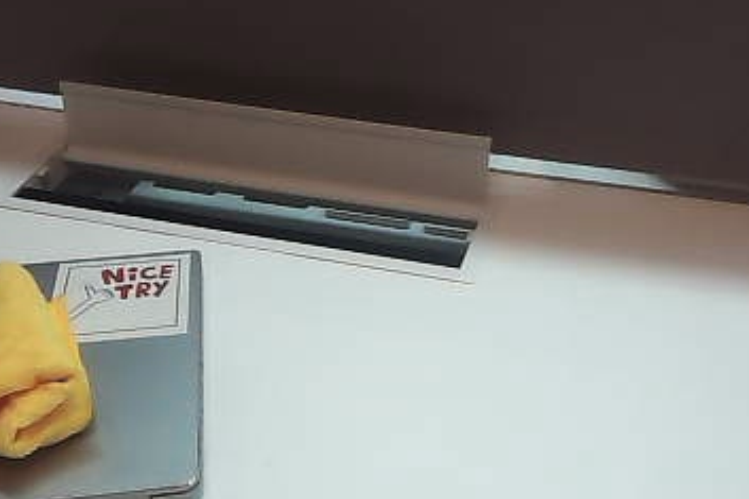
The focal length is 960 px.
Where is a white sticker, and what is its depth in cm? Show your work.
Location: (130, 296)
Endpoints: (67, 302), (188, 293)
Apparent span = √((188 − 67)² + (302 − 293)²) = 121 px
Physical span ≈ 8.0 cm
Distance from the camera = focal length × physical span / apparent span = 960 × 8.0 / 121 = 63.5 cm
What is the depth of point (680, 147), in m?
0.728
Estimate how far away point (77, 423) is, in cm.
54.2
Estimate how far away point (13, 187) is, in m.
0.798
